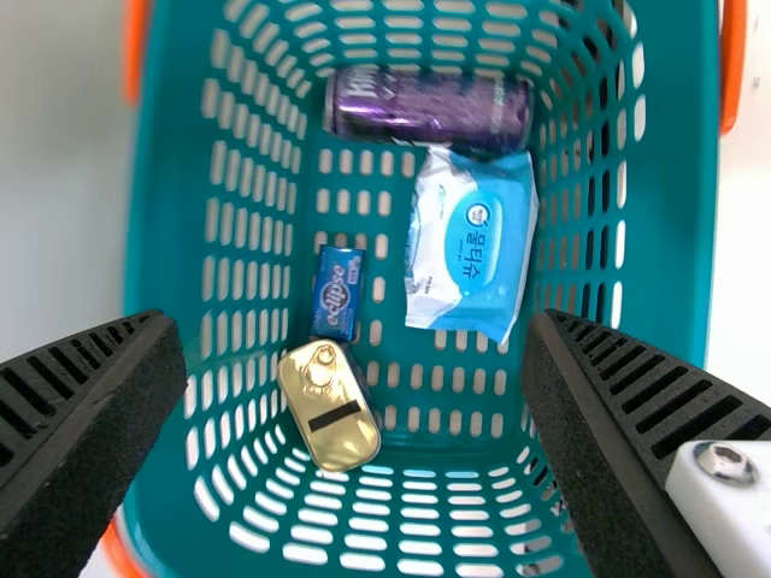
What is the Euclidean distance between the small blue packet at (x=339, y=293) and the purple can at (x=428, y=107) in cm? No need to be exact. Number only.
16
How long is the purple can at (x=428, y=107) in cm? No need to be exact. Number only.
16
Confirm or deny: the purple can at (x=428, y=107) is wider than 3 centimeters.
yes
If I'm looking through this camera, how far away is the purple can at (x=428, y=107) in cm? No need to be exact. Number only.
36
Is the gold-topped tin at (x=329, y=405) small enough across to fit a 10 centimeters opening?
yes
